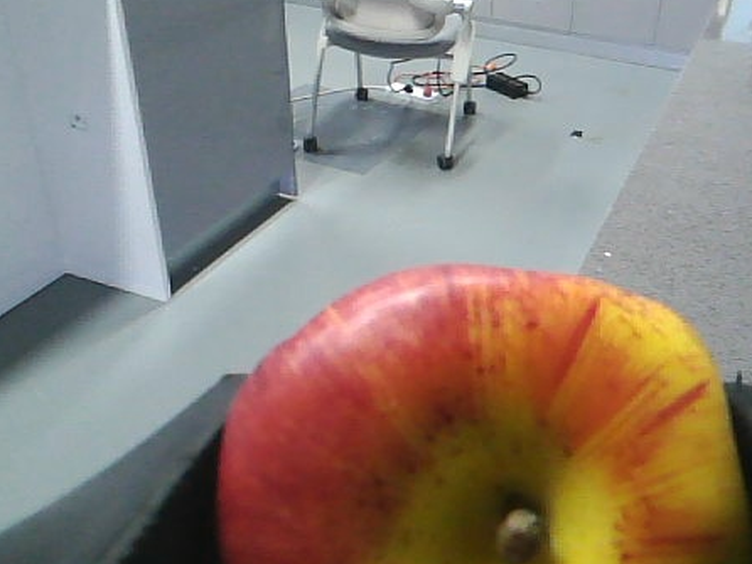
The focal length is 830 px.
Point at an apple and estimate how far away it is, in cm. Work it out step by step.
Pixel: (483, 463)
Edge pixels: (221, 462), (737, 462)
Size in pixels = 737 - 221 = 516 px
Real size: about 6.0 cm
Depth = focal length * real size / size in pixels = 830 * 6.0 / 516 = 9.7 cm
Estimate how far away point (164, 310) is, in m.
2.084
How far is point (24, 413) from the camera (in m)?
1.749
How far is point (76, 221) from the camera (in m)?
2.099
